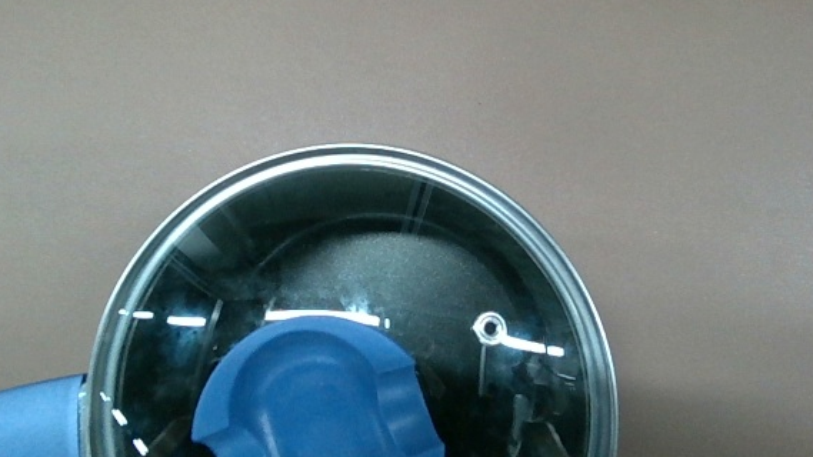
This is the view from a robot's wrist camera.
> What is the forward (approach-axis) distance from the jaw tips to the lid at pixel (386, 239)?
6.2 centimetres
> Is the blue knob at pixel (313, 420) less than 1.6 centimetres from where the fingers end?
No
